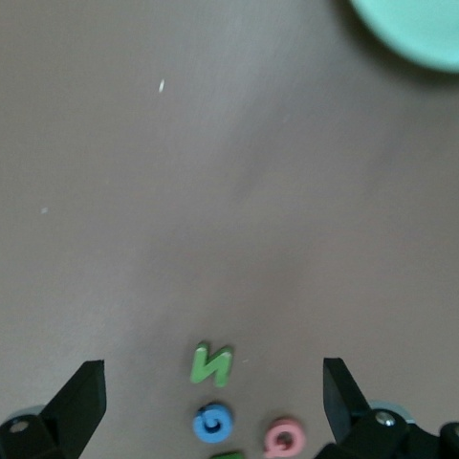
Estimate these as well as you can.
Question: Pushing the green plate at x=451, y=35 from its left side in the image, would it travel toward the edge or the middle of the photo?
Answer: The edge.

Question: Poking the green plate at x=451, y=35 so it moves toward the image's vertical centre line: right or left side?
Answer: Right.

